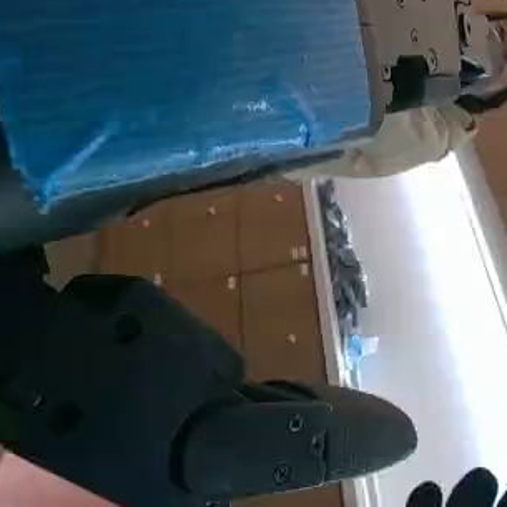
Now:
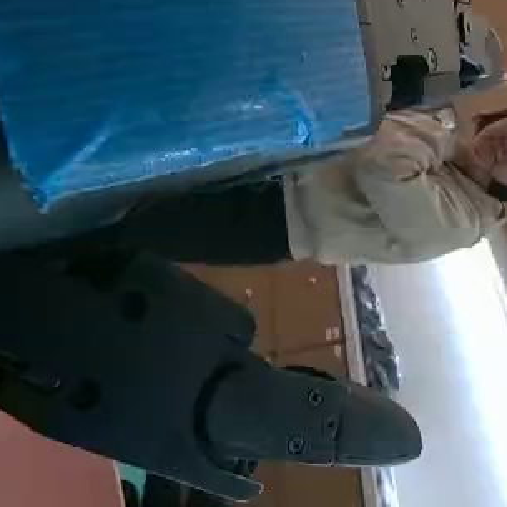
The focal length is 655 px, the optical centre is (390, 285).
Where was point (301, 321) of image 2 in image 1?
[267, 240]
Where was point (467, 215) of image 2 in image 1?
[435, 128]
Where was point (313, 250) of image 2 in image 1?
hidden
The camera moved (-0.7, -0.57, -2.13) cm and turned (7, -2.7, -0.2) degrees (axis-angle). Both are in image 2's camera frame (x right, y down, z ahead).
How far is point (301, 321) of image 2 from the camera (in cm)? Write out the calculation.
In image 1: (267, 240)
Lens distortion: small
Corrected for the turn = (267, 240) rotated by (-7, 2.7, 0.2) degrees = (299, 320)
Disparity in x = 299 - 301 = -2 px, too small to triangulate
Estimated depth ~ 251.2 cm
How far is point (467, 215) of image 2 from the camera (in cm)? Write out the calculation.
In image 1: (435, 128)
Lens distortion: small
Corrected for the turn = (435, 128) rotated by (-7, 2.7, 0.2) degrees = (465, 210)
Disparity in y = 210 - 215 = -5 px, too small to triangulate
Estimated depth ~ 121.2 cm
